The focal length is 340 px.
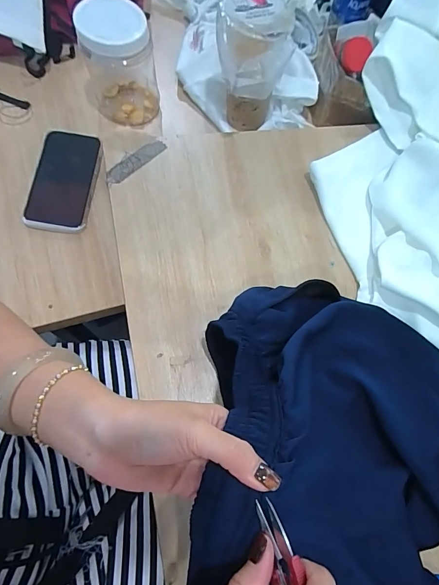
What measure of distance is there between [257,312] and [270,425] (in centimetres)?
15.1

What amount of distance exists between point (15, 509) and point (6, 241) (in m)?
0.34

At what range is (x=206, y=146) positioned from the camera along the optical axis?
53.5cm

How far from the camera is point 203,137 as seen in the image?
0.55 meters

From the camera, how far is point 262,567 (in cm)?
16.6

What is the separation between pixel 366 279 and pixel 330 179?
0.17m

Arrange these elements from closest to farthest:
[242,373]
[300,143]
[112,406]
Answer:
[112,406] < [242,373] < [300,143]

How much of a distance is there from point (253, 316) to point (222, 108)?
1.399 ft

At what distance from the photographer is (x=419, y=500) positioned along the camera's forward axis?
0.31 metres

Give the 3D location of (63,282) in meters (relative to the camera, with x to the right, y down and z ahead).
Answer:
(-0.203, -0.008, 0.486)

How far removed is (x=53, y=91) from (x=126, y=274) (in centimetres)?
36.9

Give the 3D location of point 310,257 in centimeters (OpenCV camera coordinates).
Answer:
(13.2, -4.6, 46.9)

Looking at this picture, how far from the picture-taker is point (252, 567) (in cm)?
16.7

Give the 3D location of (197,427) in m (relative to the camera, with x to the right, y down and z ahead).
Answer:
(-0.012, 0.087, 0.207)

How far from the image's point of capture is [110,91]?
0.61 metres

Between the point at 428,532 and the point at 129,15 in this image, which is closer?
the point at 428,532

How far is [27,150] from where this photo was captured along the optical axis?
562 millimetres

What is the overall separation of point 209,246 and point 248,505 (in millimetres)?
340

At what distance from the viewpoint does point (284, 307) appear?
0.38 metres

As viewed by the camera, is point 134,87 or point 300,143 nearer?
point 300,143

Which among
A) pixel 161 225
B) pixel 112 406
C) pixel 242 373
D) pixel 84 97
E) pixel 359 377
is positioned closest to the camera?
pixel 112 406

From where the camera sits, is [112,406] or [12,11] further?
[12,11]

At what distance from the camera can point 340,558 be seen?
207mm
